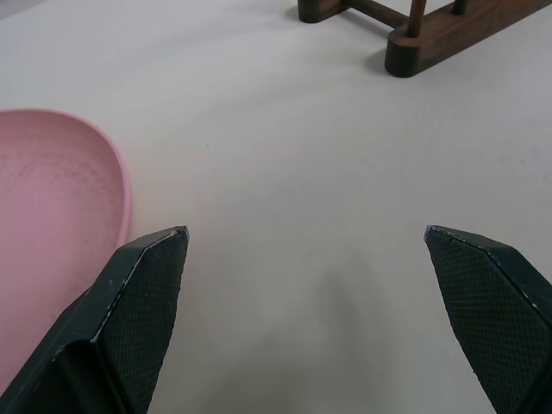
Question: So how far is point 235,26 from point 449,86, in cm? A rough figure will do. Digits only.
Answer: 17

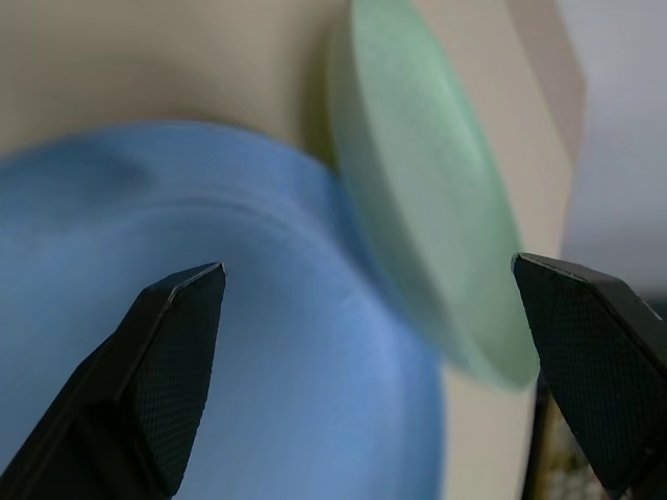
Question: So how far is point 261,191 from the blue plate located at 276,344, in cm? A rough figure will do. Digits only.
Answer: 6

